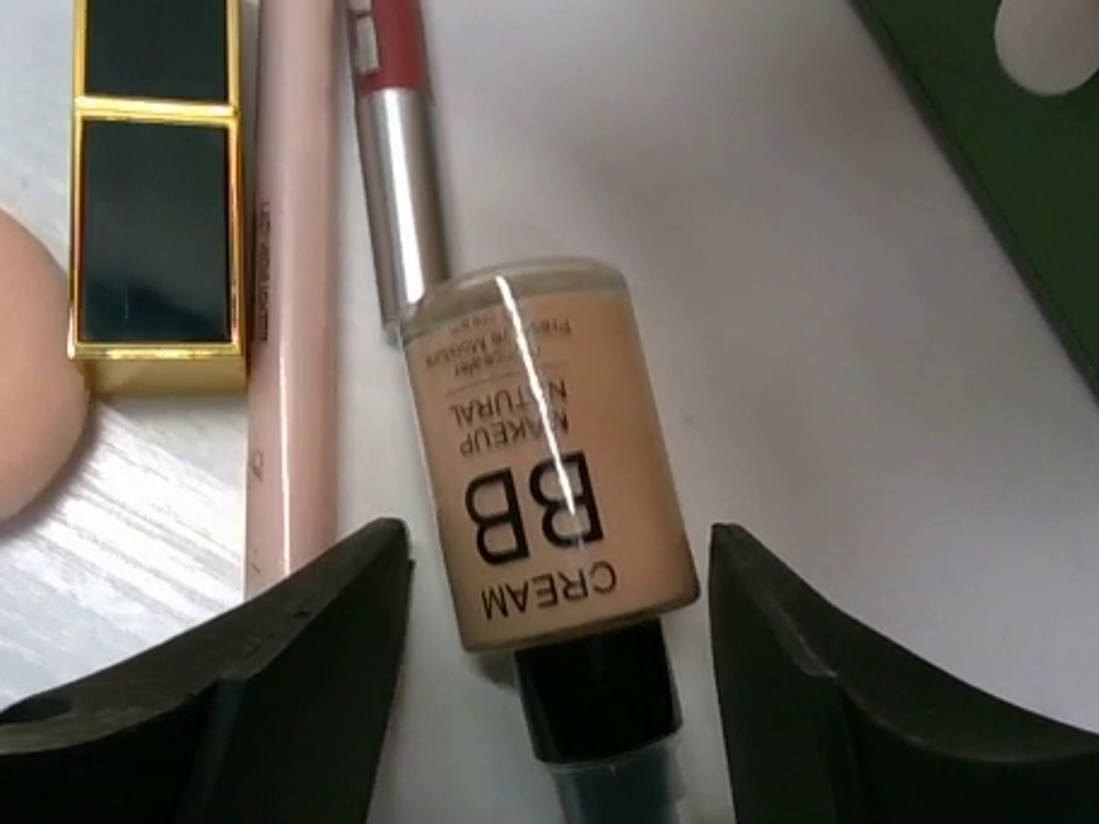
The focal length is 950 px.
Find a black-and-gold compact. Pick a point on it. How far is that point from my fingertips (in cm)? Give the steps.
Where the fingertips would meet: at (552, 548), depth ≈ 14.9 cm
Black-and-gold compact: at (160, 246), depth ≈ 13.1 cm
Forward = object depth - fingertip depth = 13.1 - 14.9 = -1.8 cm
Right of the fingertips ≈ -5.4 cm
Down from the fingertips ≈ -4.4 cm
Total distance = √(forward² + right² + down²) = √((-1.8)² + (-5.4)² + (-4.4)²) = 7.2 cm
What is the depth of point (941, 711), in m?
0.08
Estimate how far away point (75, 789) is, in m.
0.06
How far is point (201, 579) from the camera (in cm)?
14.2
